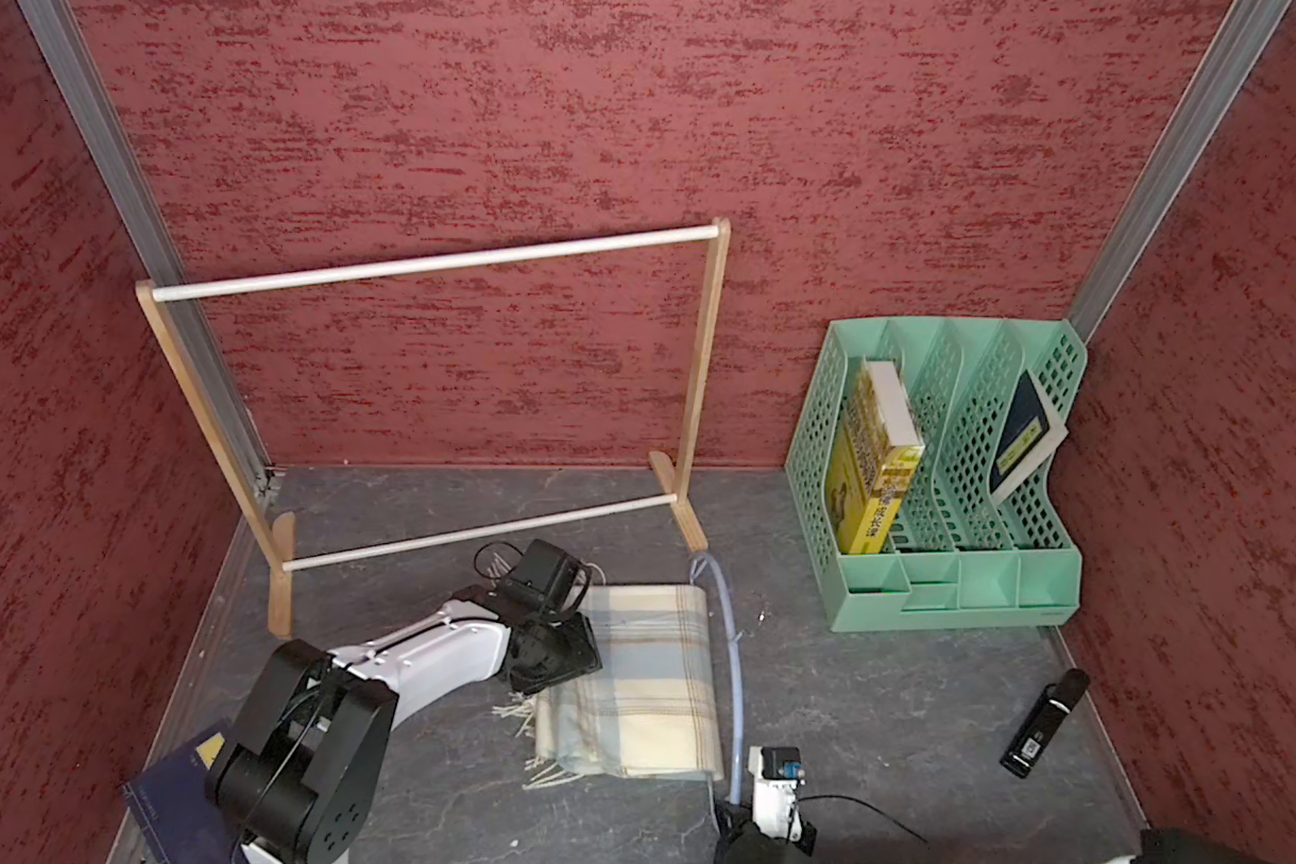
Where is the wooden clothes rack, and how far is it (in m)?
(286, 566), 1.082 m
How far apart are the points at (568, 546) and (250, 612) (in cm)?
45.2
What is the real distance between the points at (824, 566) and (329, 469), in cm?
78.1
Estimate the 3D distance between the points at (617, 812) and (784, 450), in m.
0.634
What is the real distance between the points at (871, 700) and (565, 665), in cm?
41.3
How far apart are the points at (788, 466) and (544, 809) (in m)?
0.657
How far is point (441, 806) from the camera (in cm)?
89.2
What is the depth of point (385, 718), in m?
0.502
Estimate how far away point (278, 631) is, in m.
1.031
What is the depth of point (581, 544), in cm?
114.0
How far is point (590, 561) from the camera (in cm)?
111.4
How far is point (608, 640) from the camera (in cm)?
98.6
